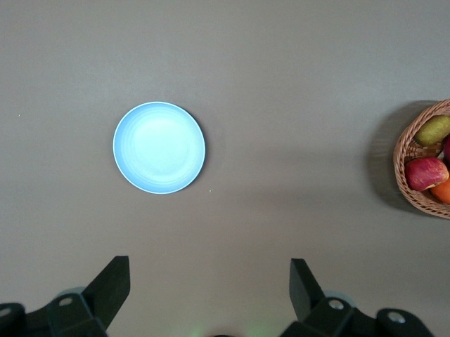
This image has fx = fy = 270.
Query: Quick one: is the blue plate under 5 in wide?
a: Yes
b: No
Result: b
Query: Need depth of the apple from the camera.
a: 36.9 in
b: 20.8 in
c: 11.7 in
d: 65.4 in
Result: b
